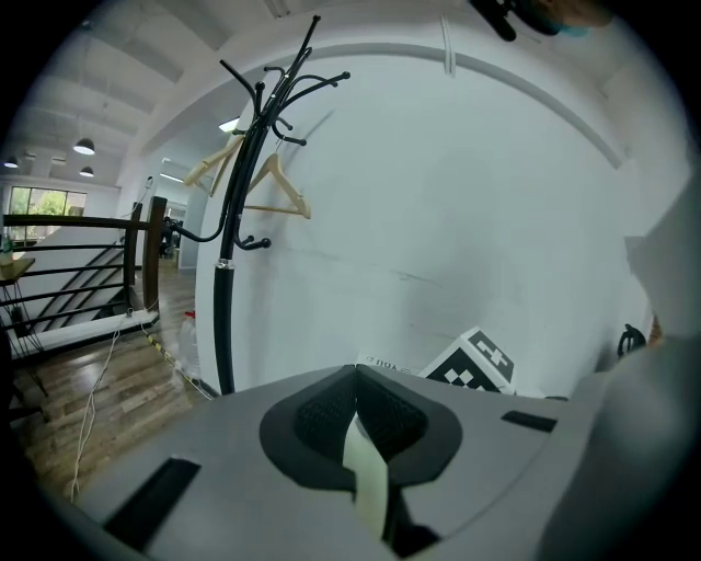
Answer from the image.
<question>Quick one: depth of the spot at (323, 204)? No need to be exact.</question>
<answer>Close to 53 cm.</answer>
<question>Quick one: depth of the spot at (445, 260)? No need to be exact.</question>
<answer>Close to 46 cm.</answer>
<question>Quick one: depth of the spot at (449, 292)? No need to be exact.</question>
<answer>Close to 46 cm.</answer>
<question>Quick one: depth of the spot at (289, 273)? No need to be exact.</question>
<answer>Close to 57 cm.</answer>
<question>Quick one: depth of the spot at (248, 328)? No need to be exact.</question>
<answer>Close to 62 cm.</answer>
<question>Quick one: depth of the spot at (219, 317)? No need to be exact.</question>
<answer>Close to 37 cm.</answer>
